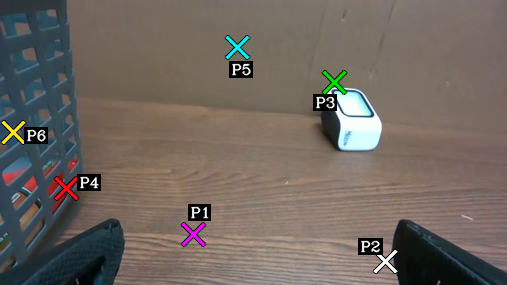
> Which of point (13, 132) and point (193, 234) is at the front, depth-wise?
Point (13, 132) is closer.
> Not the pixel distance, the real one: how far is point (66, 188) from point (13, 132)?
About 9.6 centimetres.
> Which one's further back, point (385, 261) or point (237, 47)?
My answer is point (237, 47).
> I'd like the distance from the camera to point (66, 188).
It's about 25.8 centimetres away.
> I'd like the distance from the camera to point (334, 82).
It's about 61.2 centimetres away.
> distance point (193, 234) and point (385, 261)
Around 22.2 centimetres, point to point.
